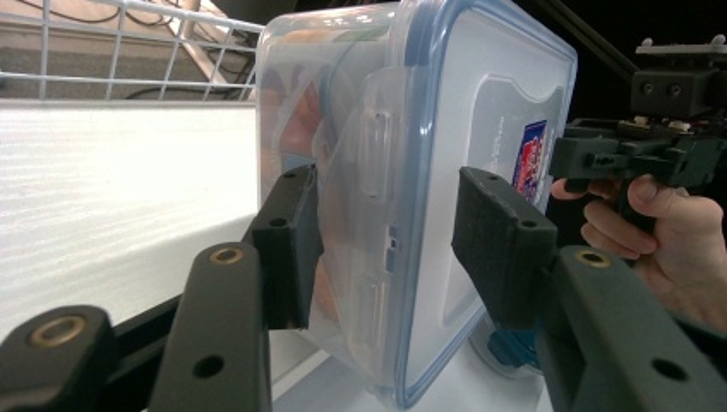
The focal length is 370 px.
Give me the depth of the surface at column 294, row 189. Report lengths in centimetres. Answer in JSON.

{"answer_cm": 10.1}

How far would I have to move to get from the surface at column 460, row 359 to the container at pixel column 429, row 129 in a straight line? Report lengths in centimetres. Answer in JSON.

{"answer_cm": 45.6}

Is the surface at column 516, row 145 or is the container at pixel column 429, row 129 the farther one from the camera? Answer in JSON.

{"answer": "surface at column 516, row 145"}

What's the depth of the surface at column 288, row 23 in this frame? Report lengths in centimetres. Answer in JSON.

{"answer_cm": 15.1}

How far from the camera would you say the surface at column 460, row 359 is? Report lengths in centimetres. Answer in JSON.

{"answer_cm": 48.6}

Could you tell me how far apart the surface at column 516, row 145 and the surface at column 362, row 239 really are? Report lengths in centimetres. Answer in JSON.

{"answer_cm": 11.6}

I want to know how far the surface at column 333, row 129 is from the surface at column 347, row 66. Report lengths in centimetres. Answer in JSON.

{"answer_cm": 2.2}

Estimate how far the surface at column 288, row 23 lies from the surface at column 294, row 189 in the physical scene. Report lengths in centimetres. Answer in JSON.

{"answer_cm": 8.7}

